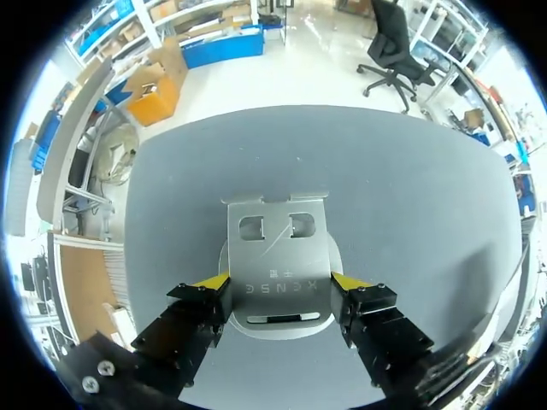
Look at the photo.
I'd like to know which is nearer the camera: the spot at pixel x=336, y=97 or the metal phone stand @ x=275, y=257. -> The metal phone stand @ x=275, y=257 is nearer.
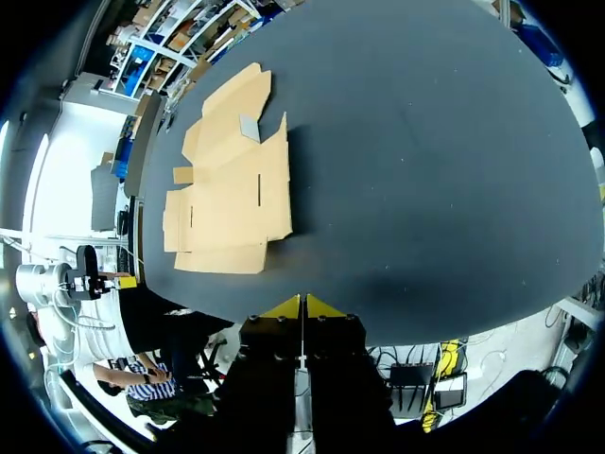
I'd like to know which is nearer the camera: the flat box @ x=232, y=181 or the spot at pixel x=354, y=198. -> The spot at pixel x=354, y=198 is nearer.
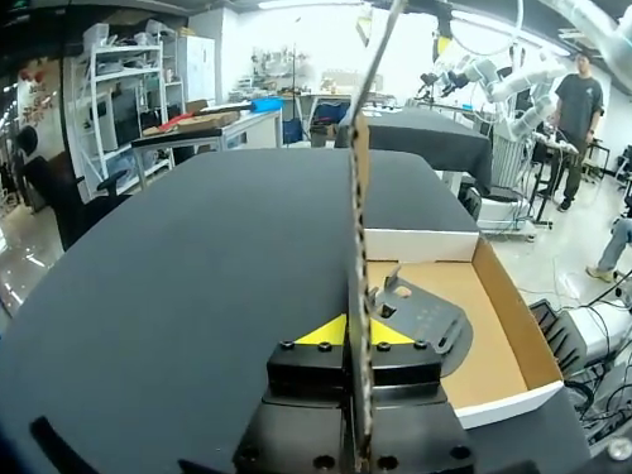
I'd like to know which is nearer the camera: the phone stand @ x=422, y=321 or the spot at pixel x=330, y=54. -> The phone stand @ x=422, y=321 is nearer.
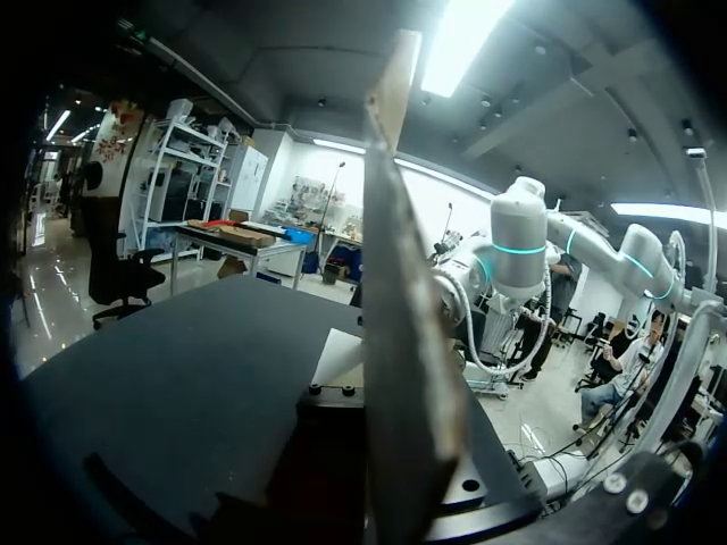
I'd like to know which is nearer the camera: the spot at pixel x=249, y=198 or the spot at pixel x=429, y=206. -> The spot at pixel x=249, y=198 is nearer.
